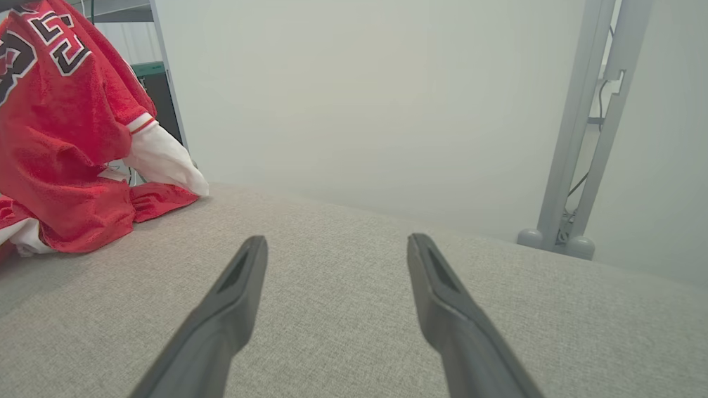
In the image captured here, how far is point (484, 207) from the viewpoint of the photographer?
65.1 centimetres

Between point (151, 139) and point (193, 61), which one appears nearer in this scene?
point (151, 139)

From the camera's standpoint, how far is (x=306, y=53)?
2.374 ft

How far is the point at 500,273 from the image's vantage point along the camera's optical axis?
0.289 meters

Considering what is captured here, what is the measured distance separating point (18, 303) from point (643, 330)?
0.458 meters

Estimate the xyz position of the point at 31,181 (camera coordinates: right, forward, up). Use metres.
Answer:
(-0.288, 0.288, 0.017)

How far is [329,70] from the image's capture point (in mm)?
713

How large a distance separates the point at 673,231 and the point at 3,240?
0.814 metres

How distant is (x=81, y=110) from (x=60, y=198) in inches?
3.34

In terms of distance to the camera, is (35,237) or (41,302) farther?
(35,237)

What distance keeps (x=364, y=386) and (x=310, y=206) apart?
26.8 cm

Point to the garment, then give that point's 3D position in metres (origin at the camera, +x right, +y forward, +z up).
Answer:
(58, 138), at (-0.275, 0.304, 0.057)

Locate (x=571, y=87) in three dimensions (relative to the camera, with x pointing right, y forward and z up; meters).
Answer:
(0.313, 0.523, 0.161)

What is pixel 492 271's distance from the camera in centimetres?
29.0

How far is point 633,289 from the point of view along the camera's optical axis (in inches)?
10.71

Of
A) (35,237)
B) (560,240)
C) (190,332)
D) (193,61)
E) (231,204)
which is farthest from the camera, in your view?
(193,61)

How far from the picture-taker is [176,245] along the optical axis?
1.076 feet

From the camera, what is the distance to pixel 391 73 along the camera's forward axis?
2.130ft
